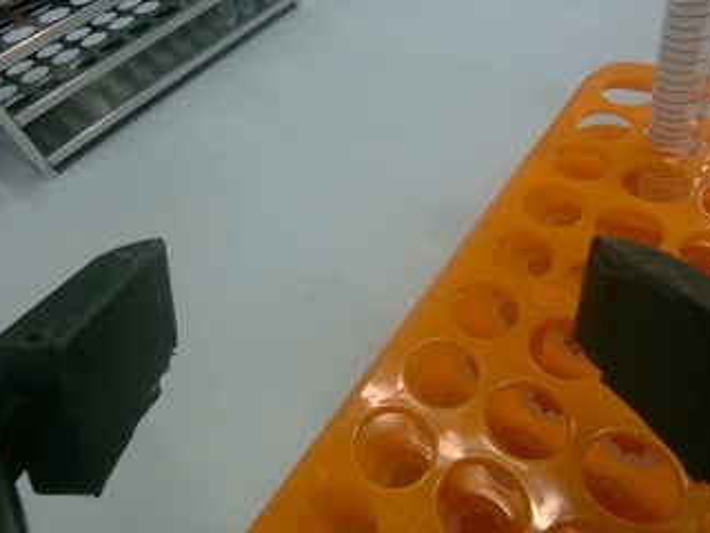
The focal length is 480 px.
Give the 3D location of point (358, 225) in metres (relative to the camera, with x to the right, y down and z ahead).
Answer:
(0.001, -0.020, 0.230)

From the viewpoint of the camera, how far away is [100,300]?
2.78 inches

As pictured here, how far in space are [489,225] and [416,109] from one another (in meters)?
0.149

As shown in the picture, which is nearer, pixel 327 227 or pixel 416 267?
pixel 416 267

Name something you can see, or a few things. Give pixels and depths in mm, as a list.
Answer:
- metal rack [83, 67]: 297 mm
- orange rack [560, 367]: 123 mm

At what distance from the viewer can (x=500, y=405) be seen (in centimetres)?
11.8

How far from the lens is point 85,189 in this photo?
0.288 meters

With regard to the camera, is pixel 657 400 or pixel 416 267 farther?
pixel 416 267

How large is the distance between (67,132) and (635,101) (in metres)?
0.315

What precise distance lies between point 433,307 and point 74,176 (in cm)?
26.7

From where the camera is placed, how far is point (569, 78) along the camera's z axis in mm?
273

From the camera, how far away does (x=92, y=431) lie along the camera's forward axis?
6.7 centimetres

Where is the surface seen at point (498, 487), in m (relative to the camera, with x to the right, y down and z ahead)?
(0.032, 0.049, 0.108)

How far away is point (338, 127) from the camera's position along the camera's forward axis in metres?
0.282

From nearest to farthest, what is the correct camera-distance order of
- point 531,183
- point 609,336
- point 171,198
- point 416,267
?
1. point 609,336
2. point 531,183
3. point 416,267
4. point 171,198

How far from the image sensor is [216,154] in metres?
0.287

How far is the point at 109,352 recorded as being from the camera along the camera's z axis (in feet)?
0.234

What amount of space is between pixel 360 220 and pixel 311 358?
0.244 ft
